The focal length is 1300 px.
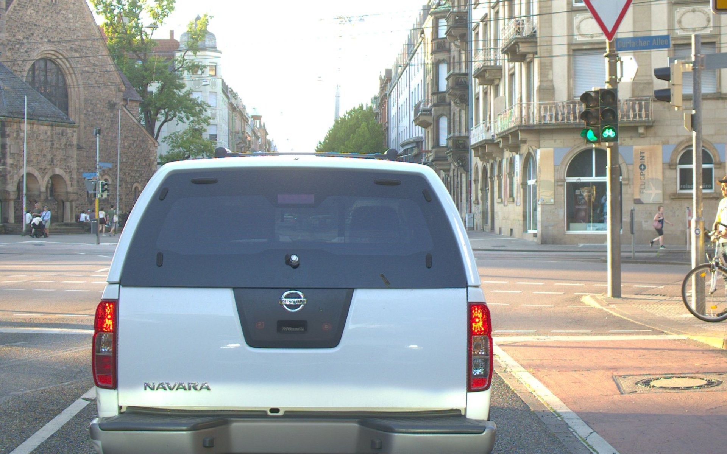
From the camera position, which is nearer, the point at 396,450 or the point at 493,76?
the point at 396,450

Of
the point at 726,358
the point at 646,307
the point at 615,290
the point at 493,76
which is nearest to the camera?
the point at 726,358

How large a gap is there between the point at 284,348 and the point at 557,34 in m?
47.0

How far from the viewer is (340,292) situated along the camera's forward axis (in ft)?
18.2

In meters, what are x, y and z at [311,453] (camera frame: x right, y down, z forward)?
(-0.21, 0.97, 5.48)

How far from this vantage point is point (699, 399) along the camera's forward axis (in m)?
9.90

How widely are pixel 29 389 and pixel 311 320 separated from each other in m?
5.72

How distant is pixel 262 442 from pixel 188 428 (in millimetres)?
332

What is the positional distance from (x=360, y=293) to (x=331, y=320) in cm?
20

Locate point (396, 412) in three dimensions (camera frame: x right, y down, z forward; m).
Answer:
(0.15, 0.79, 5.47)

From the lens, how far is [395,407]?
5.47 meters

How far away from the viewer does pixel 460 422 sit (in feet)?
18.2

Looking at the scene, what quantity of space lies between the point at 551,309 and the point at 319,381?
13.2 meters

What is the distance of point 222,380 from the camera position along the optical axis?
5.50 metres

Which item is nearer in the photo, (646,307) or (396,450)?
(396,450)

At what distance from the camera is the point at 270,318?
546cm

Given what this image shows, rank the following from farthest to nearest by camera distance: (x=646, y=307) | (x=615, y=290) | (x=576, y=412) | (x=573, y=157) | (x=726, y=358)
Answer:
(x=573, y=157), (x=615, y=290), (x=646, y=307), (x=726, y=358), (x=576, y=412)

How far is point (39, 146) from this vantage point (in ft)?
238

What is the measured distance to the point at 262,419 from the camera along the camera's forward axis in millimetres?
5521

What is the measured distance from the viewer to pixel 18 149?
74.8 meters

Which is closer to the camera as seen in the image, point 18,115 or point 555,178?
point 555,178

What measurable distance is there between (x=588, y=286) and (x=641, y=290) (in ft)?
3.87

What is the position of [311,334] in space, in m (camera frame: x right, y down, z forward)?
(-0.21, 0.47, 5.48)
